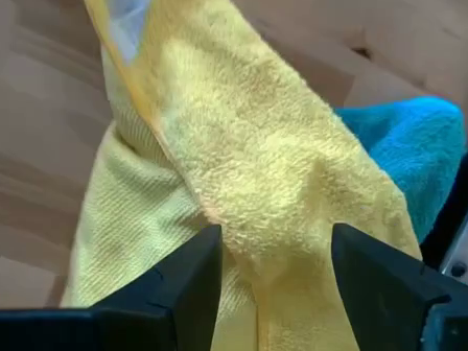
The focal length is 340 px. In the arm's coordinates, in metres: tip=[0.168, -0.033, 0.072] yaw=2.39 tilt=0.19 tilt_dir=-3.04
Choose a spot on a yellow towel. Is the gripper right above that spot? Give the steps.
Yellow towel: at (267, 172)
Going straight down, the gripper lands at: (267, 211)
Gap right in the picture ≈ 0.001 m
Gap up in the picture ≈ 0.015 m
Picture right, in the arm's axes = (cos(yaw), sin(yaw)) = (cos(2.39), sin(2.39)) = (-0.731, 0.683)
Picture up, in the arm's axes = (-sin(yaw), cos(yaw)) = (-0.683, -0.731)
Move = gap right * picture right + gap up * picture up = 0.001 * (-0.731, 0.683) + 0.015 * (-0.683, -0.731) = (-0.011, -0.010) m
Goal = tip + move = (0.168, -0.033) + (-0.011, -0.010) = (0.157, -0.043) m
Distance to move = sqrt((-0.011)^2 + (-0.010)^2) = 0.015 m
Lined up (within 0.02 m)? 0.015 < 0.02, so yes
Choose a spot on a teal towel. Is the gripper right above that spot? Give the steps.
Teal towel: at (408, 132)
Going straight down, the gripper lands at: (267, 211)
Gap right in the picture ≈ 0.081 m
Gap up in the picture ≈ 0.029 m
Picture right, in the arm's axes = (cos(yaw), sin(yaw)) = (cos(2.39), sin(2.39)) = (-0.731, 0.683)
Picture up, in the arm's axes = (-sin(yaw), cos(yaw)) = (-0.683, -0.731)
Move = gap right * picture right + gap up * picture up = 0.081 * (-0.731, 0.683) + 0.029 * (-0.683, -0.731) = (-0.079, 0.034) m
Goal = tip + move = (0.168, -0.033) + (-0.079, 0.034) = (0.089, 0.001) m
Distance to move = sqrt((-0.079)^2 + 0.034^2) = 0.086 m
Lined up (within 0.02 m)? 0.086 >= 0.02, so no
